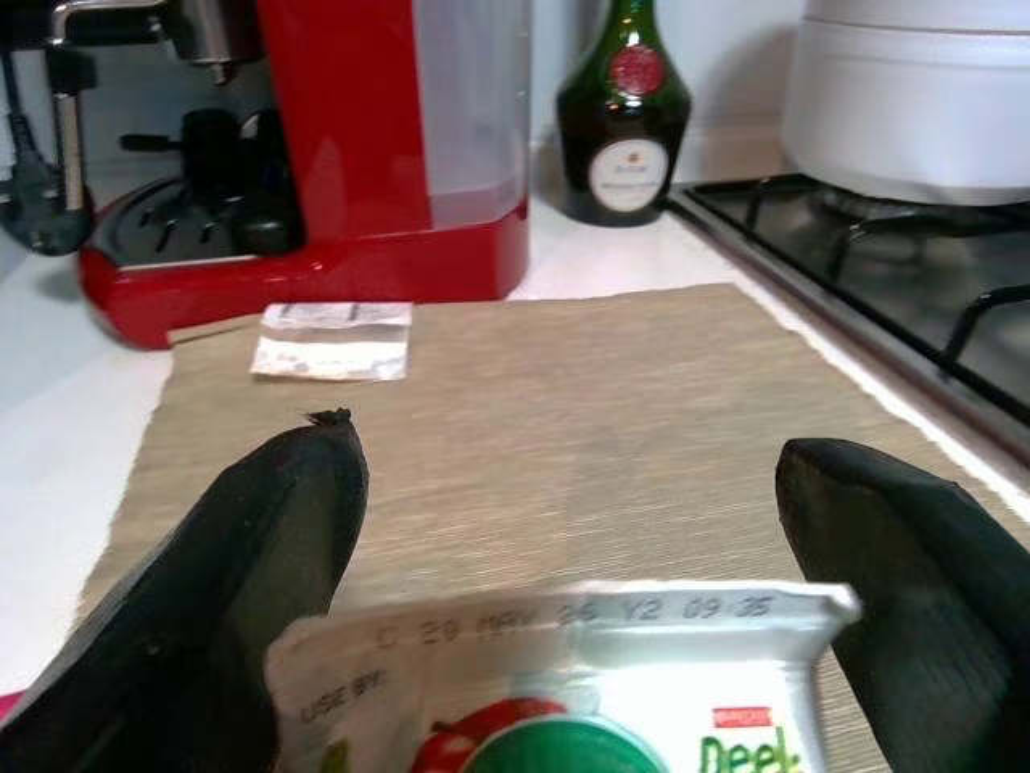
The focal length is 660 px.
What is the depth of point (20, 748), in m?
0.05
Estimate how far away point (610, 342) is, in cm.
35.1
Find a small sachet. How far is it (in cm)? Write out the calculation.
Location: (330, 342)
Endpoints: (258, 342), (409, 342)
Span in pixels = 409 − 258 = 151 px
Real span ≈ 7.4 cm
Distance from the camera = focal length × real span / span in pixels = 660 × 7.4 / 151 = 32.3 cm
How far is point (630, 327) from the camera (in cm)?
36.4
